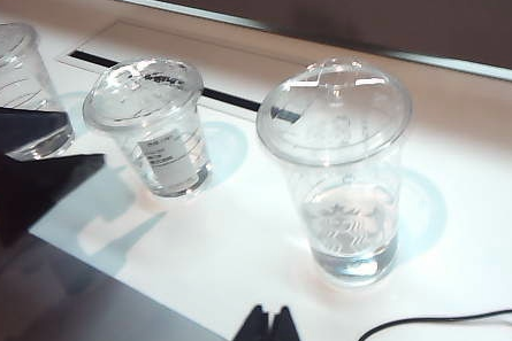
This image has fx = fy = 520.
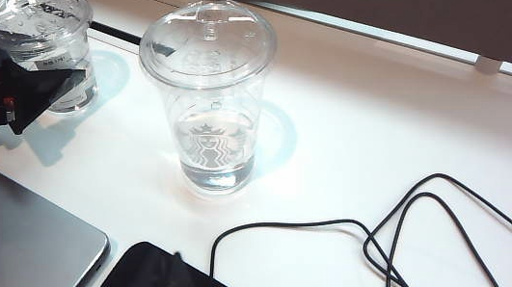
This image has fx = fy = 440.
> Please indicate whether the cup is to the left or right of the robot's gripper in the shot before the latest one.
right
